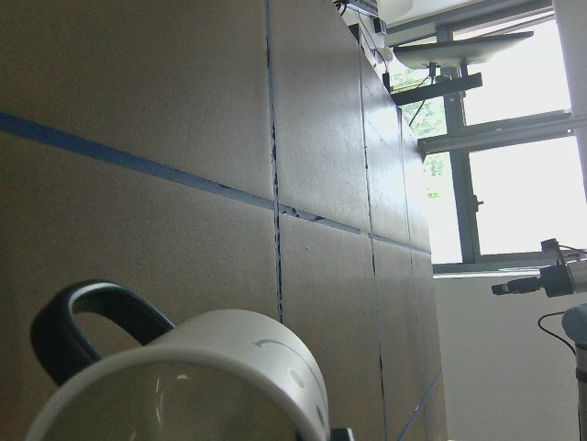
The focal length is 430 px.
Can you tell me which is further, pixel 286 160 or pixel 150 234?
pixel 286 160

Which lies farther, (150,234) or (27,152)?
(150,234)

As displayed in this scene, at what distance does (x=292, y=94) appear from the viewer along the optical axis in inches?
21.10

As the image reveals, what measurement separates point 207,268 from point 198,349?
23.4cm

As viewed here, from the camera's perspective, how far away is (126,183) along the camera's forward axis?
277mm

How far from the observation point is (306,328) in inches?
19.95

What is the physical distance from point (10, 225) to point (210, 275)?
162 millimetres

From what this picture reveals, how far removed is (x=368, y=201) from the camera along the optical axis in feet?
2.661

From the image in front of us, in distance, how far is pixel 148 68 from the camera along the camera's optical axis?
30.6 cm

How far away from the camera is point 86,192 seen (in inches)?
9.81

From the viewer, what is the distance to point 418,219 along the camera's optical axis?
1.331 metres

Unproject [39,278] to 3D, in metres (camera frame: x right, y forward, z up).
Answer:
(-0.130, 0.219, -0.029)

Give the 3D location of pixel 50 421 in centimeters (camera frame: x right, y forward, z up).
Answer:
(-6.6, 11.5, -5.4)

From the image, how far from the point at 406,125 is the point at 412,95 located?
10.0 cm

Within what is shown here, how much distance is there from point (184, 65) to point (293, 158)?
0.658 ft

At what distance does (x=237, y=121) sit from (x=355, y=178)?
0.379m

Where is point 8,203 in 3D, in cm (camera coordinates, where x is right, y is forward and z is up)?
(-13.9, 20.8, 1.0)

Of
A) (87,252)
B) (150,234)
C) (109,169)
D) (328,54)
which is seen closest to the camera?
(87,252)

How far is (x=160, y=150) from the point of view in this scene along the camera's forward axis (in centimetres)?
30.8

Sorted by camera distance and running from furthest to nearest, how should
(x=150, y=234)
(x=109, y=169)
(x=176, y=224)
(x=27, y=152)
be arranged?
(x=176, y=224) → (x=150, y=234) → (x=109, y=169) → (x=27, y=152)

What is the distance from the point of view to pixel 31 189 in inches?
8.63

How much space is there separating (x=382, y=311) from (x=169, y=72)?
2.074 feet

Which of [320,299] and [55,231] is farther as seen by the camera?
[320,299]
